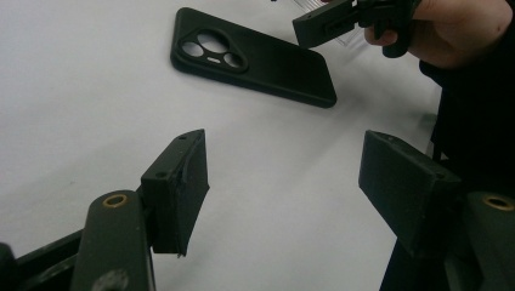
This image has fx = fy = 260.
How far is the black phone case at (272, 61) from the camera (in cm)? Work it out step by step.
Actual size ≈ 16.2 cm
Endpoints: (174, 36), (330, 77)
Size in pixels = √((330 - 174)² + (77 - 36)²) = 161 px
Depth = focal length × actual size / size in pixels = 260 × 16.2 / 161 = 26.2 cm
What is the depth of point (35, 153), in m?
0.142
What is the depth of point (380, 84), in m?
0.345
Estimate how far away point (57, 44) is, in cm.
18.1
